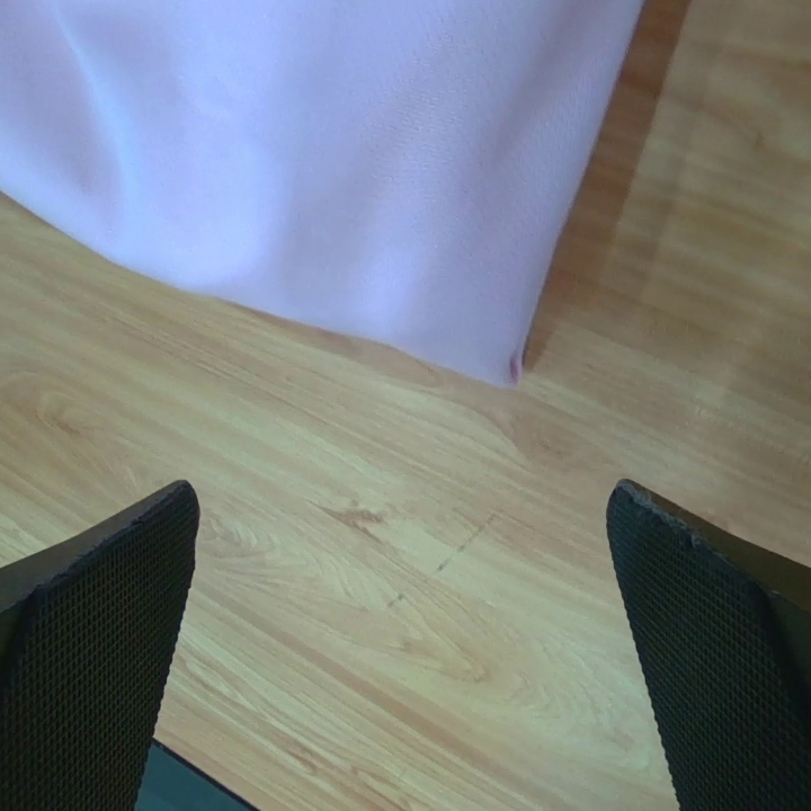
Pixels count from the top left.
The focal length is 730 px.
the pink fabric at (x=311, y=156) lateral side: left
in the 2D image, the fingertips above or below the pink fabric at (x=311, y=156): below
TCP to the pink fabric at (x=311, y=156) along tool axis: 6.1 cm
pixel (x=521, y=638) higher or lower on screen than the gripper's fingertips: lower
